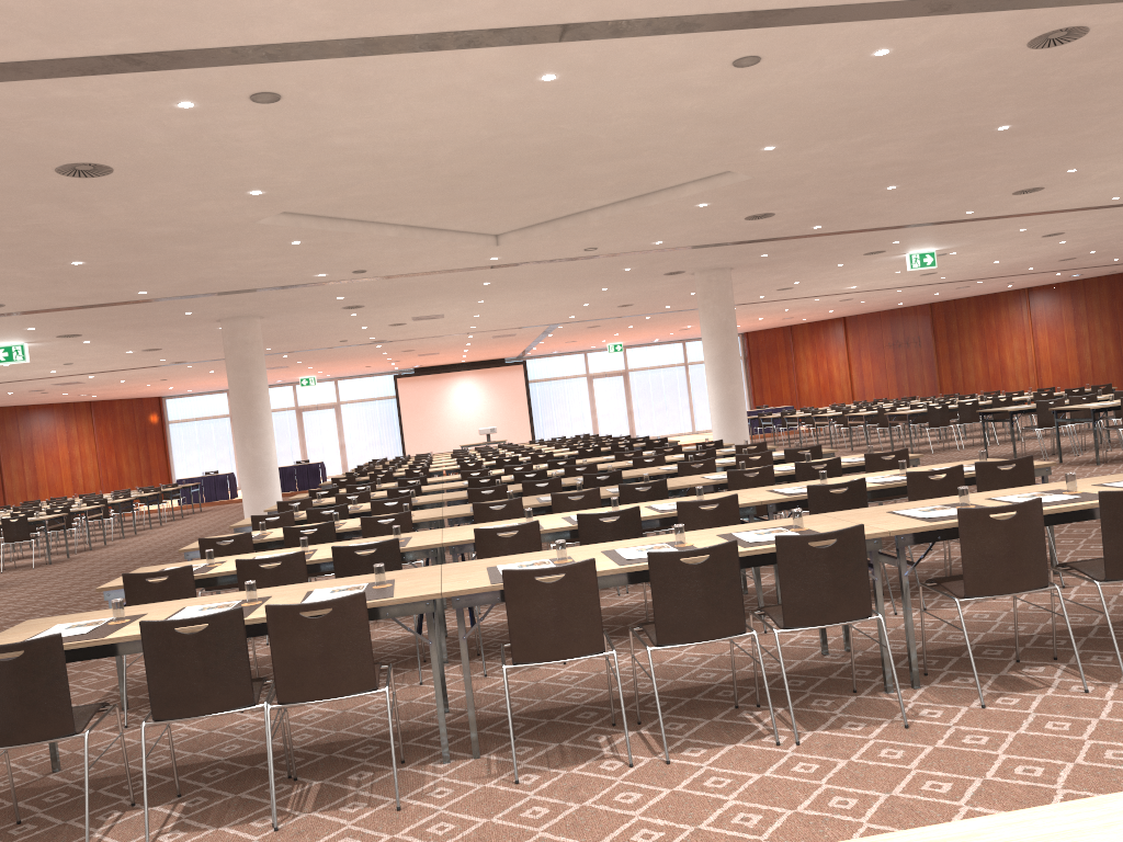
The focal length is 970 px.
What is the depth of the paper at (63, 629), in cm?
483.5
